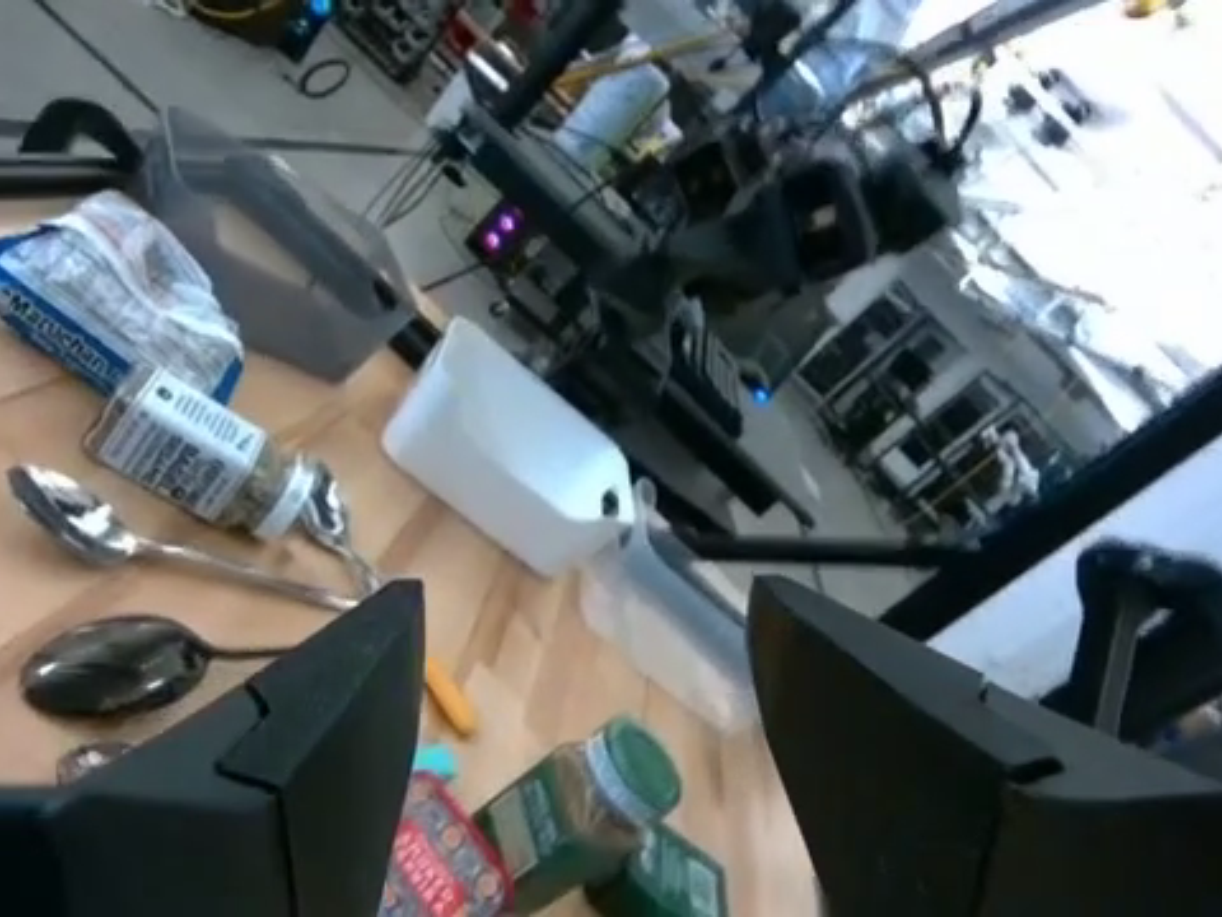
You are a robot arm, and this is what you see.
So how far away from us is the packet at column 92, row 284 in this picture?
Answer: 42.1cm
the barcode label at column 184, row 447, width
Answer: 6.4cm
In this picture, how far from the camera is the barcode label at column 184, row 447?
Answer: 40.3cm
